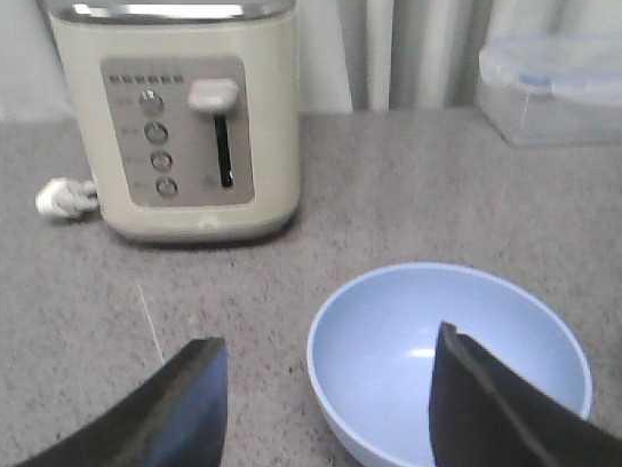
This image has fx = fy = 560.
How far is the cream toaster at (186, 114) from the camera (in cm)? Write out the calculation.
Actual size ≈ 14.0 cm
Opposite edges: (77, 117), (296, 113)
Size in pixels = √((296 − 77)² + (117 − 113)²) = 219 px
Depth = focal length × actual size ÷ size in pixels = 560 × 14.0 ÷ 219 = 35.8 cm
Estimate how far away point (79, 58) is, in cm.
32.9
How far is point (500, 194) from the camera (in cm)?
49.3
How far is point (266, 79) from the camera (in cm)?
34.7
